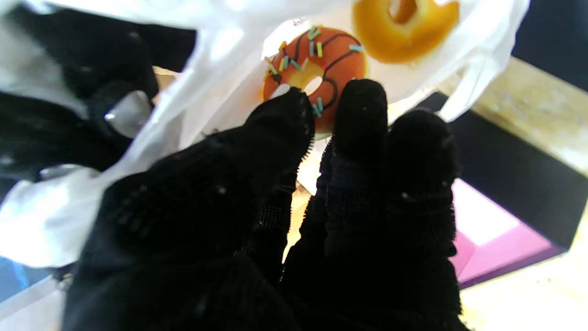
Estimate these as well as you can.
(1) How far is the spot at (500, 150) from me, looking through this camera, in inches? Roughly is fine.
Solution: Somewhere near 7 inches.
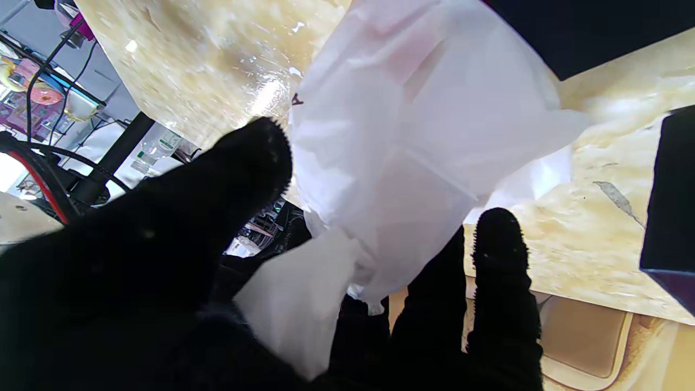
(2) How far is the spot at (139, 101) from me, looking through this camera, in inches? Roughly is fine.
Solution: Somewhere near 22 inches.
